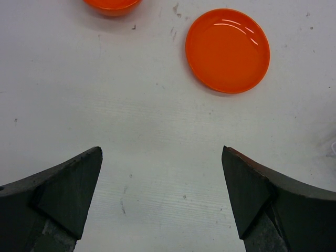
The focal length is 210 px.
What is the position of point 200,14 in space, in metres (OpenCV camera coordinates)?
(0.052, -0.203, 0.363)

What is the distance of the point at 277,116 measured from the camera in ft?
1.197

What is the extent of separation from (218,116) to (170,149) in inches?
3.89

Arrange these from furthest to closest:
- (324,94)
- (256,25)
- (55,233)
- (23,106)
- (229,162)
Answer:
(324,94)
(256,25)
(23,106)
(229,162)
(55,233)

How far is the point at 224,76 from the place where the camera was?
0.353 m

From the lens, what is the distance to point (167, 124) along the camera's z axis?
33.6 cm

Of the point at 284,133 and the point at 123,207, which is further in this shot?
the point at 284,133

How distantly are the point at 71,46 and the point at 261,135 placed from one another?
35.3 cm

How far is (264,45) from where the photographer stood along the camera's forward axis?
359 millimetres

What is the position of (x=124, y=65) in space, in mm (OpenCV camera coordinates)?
(-78, -102, 335)

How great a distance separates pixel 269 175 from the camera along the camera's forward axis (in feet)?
0.302

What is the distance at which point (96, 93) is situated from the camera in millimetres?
325

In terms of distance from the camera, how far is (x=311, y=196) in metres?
0.063

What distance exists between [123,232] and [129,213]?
2.9cm

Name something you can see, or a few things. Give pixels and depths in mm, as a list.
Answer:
- orange plate (227, 50): 358 mm

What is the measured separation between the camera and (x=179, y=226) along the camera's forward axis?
32.3 cm

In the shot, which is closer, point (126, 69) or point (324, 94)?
point (126, 69)

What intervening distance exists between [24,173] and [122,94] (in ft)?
0.611
